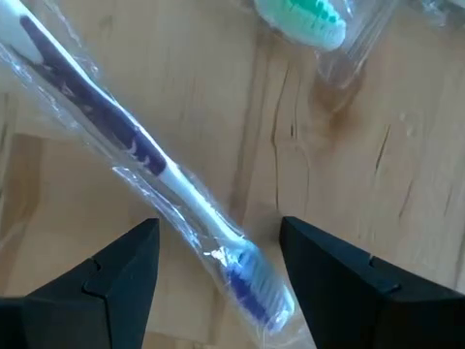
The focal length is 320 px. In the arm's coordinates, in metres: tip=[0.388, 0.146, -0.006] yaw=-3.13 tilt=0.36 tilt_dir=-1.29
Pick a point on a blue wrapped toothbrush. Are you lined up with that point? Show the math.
Blue wrapped toothbrush: at (141, 154)
Spot straight below the gripper: (226, 227)
Gap right in the image ≈ -0.028 m
Gap up in the image ≈ 0.025 m
Image right, in the arm's axes = (cos(yaw), sin(yaw)) = (cos(-3.13), sin(-3.13)) = (-1.000, -0.012)
Image up, in the arm's axes = (-sin(yaw), cos(yaw)) = (0.012, -1.000)
Move = gap right × image right + gap up × image up = -0.028 × (-1.000, -0.012) + 0.025 × (0.012, -1.000) = (0.028, -0.025) m
New position = tip + move = (0.388, 0.146) + (0.028, -0.025) = (0.416, 0.121) m
Length of the move = √(0.028² + (-0.025)²) = 0.038 m
Lined up (within 0.02 m)? 0.038 ≥ 0.02, so no
